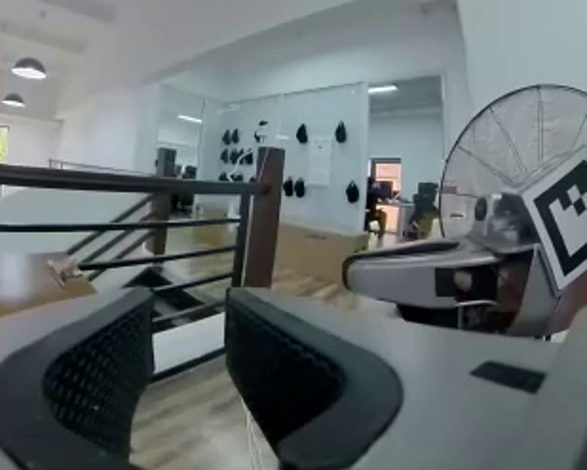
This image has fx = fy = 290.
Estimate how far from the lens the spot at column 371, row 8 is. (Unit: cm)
161.4 centimeters
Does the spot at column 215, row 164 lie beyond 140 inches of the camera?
Yep
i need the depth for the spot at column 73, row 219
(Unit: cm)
219.3 centimeters
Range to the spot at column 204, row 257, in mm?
3836 millimeters
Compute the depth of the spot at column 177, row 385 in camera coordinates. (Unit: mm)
1498 millimeters
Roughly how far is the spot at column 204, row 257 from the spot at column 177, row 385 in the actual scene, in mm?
2468 millimeters
